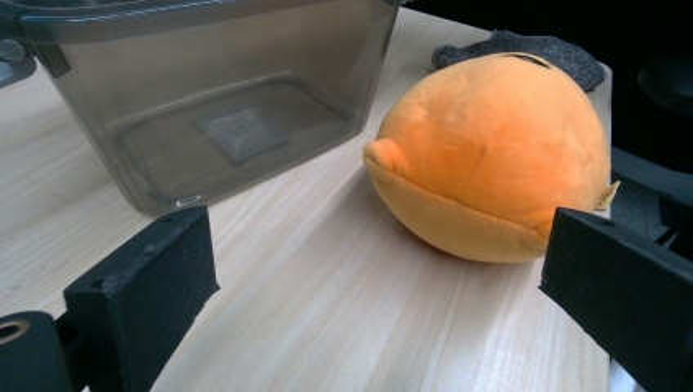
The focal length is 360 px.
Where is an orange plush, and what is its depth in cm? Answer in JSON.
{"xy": [487, 154], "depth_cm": 16.2}
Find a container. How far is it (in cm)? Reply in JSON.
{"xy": [214, 89], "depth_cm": 18.4}
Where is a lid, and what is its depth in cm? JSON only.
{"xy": [36, 20], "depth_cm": 12.0}
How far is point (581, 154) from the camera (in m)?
0.172
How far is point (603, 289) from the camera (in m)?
0.074
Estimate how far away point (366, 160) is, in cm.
18.6
